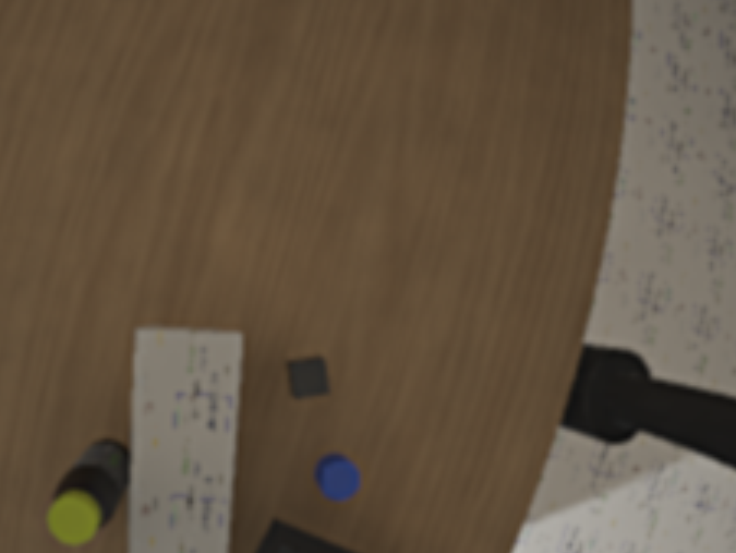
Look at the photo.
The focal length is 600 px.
[request] what's the real distance the cylinder at (338, 476) to the block at (309, 377)
[reply] about 8.1 cm
[request] The box at (184, 446) is how far from the camera?
[reply] about 36.0 cm
[request] Give me the range from the camera to the bottle at (89, 492).
[reply] about 31.0 cm
[request] How far does the camera sit from the block at (309, 377)?
[reply] about 43.8 cm
